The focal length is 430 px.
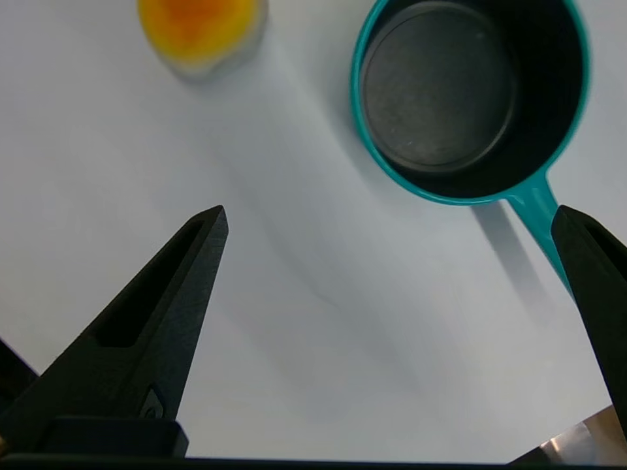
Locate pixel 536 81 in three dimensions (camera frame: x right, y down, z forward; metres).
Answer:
(0.134, -0.092, 0.244)

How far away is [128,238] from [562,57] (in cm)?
27.0

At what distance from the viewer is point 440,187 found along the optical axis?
241 mm

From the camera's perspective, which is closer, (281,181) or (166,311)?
(166,311)

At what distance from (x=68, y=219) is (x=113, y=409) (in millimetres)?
229

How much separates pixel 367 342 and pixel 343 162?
128 millimetres

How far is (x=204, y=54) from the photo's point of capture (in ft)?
0.718

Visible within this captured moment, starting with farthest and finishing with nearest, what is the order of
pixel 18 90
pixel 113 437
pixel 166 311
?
1. pixel 18 90
2. pixel 166 311
3. pixel 113 437

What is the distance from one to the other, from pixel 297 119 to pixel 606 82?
210 mm

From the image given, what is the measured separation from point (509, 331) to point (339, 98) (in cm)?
21.0

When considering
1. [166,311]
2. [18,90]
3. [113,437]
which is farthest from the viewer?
[18,90]

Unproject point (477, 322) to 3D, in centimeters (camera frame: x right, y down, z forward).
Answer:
(12.2, 6.5, 30.5)

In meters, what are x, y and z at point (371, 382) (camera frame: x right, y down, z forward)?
(0.044, 0.109, 0.309)

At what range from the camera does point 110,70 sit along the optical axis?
249mm

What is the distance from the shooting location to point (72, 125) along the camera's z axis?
25.4 centimetres

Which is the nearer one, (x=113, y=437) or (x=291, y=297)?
(x=113, y=437)

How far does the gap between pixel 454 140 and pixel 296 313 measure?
0.512ft

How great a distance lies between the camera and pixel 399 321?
0.300 metres

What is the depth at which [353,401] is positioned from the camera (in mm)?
311

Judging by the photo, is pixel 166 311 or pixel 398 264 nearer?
pixel 166 311

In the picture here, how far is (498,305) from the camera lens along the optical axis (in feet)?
0.996

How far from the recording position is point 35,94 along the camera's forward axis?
0.817ft

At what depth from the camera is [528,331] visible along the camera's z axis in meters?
0.311
